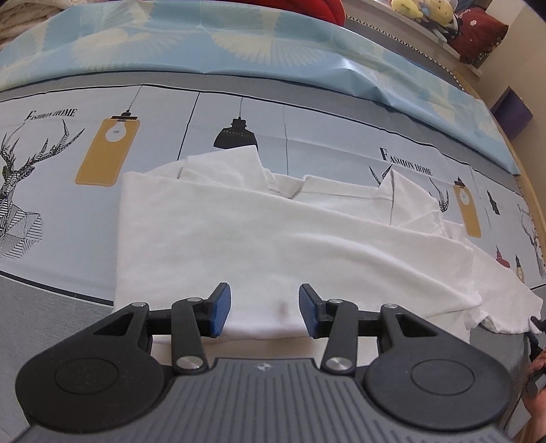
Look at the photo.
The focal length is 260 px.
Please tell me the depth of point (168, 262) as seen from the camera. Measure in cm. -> 22.8
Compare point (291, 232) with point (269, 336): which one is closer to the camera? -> point (269, 336)
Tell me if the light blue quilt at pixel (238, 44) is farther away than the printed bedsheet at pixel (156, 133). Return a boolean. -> true
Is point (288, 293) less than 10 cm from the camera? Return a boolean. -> false
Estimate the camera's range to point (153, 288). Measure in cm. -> 21.6
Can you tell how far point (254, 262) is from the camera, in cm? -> 24.2
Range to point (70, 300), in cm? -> 18.9
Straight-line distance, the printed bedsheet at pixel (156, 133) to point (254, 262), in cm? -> 21.3
